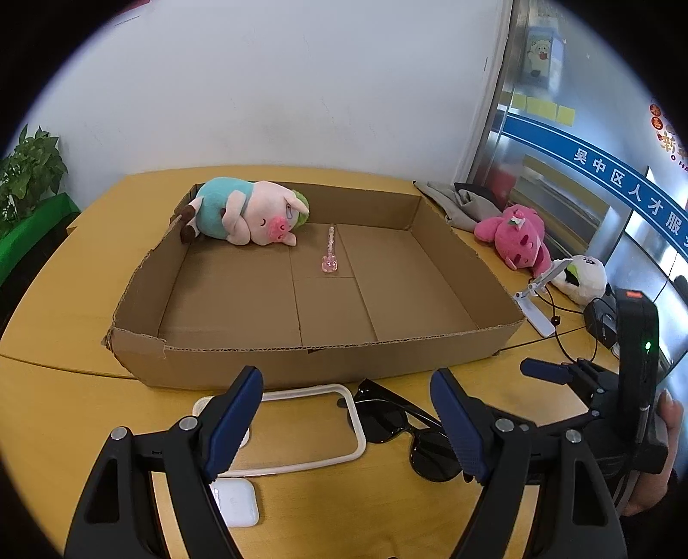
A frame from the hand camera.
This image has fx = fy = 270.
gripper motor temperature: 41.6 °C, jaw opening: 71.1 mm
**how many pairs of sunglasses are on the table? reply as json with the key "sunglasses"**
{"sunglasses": 1}

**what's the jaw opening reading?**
71.1 mm

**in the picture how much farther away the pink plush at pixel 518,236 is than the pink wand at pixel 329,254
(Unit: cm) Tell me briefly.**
Looks like 10 centimeters.

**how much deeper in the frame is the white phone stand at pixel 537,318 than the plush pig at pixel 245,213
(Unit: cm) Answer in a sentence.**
That's about 5 centimeters.

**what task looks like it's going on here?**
it looks like small items are being sorted into or out of a shallow cardboard box.

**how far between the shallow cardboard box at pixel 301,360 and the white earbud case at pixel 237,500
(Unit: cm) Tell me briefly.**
Best guess: 12 centimeters.

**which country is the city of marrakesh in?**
marrakesh is in morocco.

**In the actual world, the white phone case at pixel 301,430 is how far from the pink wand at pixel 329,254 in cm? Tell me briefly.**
Best guess: 26 centimeters.

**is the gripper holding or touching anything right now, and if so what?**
no, its jaws are open and it doesn't seem to be holding anything.

